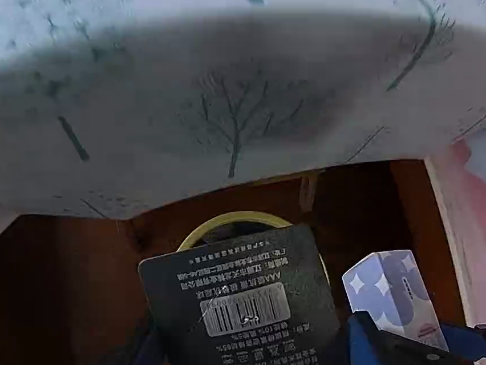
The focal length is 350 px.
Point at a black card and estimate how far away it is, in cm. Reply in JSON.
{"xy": [248, 328], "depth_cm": 10.2}
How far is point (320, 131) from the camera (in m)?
0.211
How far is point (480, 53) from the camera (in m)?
0.147
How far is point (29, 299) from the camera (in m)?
0.665
